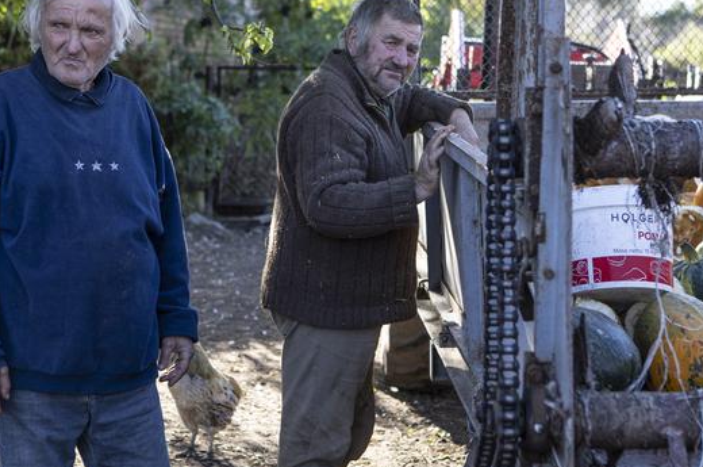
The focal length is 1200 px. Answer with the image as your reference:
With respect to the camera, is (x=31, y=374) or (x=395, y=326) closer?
(x=31, y=374)

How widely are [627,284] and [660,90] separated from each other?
3418 mm

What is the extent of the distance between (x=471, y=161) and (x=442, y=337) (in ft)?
3.11

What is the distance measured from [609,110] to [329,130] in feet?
3.94

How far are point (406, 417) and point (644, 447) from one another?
401 centimetres

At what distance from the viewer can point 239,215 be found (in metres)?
16.1

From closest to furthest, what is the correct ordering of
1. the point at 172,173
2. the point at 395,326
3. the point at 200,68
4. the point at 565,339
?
the point at 565,339 → the point at 172,173 → the point at 395,326 → the point at 200,68

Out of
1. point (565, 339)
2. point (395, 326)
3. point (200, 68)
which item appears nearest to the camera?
point (565, 339)

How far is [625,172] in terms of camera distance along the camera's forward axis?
9.47 ft

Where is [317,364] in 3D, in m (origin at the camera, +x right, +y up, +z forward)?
(-0.11, -0.43, 3.90)

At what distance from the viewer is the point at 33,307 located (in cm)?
297

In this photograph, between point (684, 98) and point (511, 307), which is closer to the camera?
point (511, 307)

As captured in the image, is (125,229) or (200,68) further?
(200,68)

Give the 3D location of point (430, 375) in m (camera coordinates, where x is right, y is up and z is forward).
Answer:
(0.42, -0.76, 6.42)

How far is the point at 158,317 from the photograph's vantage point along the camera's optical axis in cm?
339

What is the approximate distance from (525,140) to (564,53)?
245mm

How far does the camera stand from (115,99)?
322 cm

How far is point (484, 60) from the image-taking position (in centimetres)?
745

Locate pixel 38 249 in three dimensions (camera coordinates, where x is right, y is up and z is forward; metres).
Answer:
(-0.78, -0.04, 2.97)

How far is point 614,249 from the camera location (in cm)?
402

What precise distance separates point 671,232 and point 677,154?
41.8 inches

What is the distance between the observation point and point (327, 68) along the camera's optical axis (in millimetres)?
3948

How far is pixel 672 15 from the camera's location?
81.8 ft
